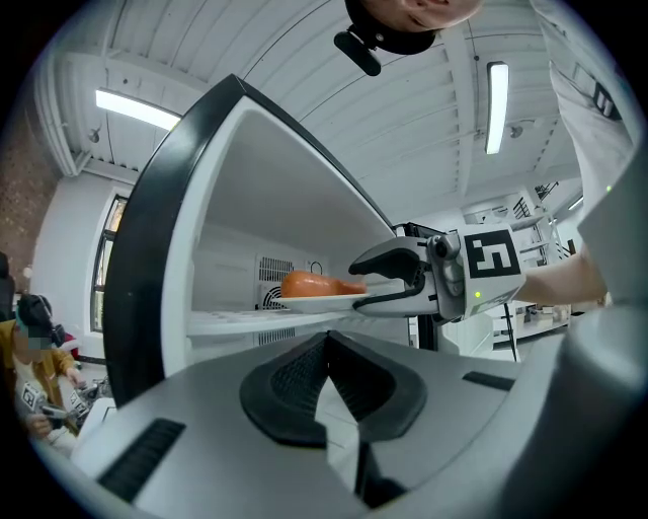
At what distance from the camera does pixel (x=437, y=219) appear (m)? Leave out the unit.
5.96
Which is the closer of the two, pixel (x=441, y=193) or pixel (x=340, y=155)?
pixel (x=340, y=155)
I want to know how far pixel (x=274, y=222) is from the camera. Give it in m. Leave out the unit.
0.25
Does the gap between the lens and pixel (x=221, y=229) exceed 0.4m? (Y/N)
N
What's the distance from my viewpoint to pixel (x=375, y=176) (m)? Leave out the unit.
2.28
